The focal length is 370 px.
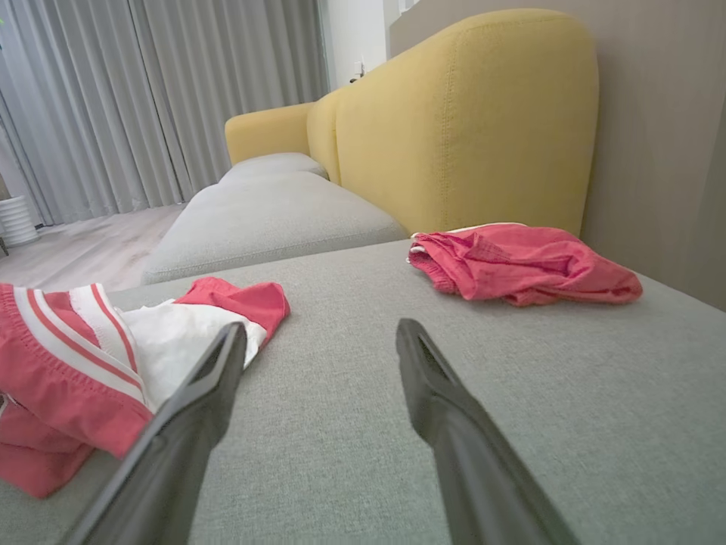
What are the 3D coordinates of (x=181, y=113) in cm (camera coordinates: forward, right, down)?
(337.9, -168.0, -148.6)

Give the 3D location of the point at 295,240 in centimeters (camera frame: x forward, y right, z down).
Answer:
(74.0, -13.6, -6.4)

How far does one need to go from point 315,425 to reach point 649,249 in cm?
71.0

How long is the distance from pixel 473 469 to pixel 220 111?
13.019ft

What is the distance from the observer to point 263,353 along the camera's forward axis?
0.29 m

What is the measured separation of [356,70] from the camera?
2456mm

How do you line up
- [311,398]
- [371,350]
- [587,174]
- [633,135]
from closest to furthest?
[311,398], [371,350], [633,135], [587,174]

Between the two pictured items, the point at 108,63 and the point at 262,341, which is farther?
the point at 108,63

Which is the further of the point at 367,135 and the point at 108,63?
the point at 108,63

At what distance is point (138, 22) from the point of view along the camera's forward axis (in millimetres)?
3081

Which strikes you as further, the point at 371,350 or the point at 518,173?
the point at 518,173

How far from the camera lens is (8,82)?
115.83 inches

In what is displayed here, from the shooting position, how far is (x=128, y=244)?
7.475ft

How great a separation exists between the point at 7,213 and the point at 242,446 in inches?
142.22

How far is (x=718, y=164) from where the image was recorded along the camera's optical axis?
583 millimetres

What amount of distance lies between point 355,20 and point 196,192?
2.21 meters

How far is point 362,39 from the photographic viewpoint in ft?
7.23

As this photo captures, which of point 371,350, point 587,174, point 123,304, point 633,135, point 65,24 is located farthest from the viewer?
point 65,24

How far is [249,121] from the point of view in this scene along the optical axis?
9.222ft

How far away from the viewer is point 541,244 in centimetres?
40.4

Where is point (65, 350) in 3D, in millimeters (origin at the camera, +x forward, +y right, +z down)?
(179, -160, 41)

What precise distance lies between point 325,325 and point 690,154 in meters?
0.63

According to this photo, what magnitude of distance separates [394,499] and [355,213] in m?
0.69
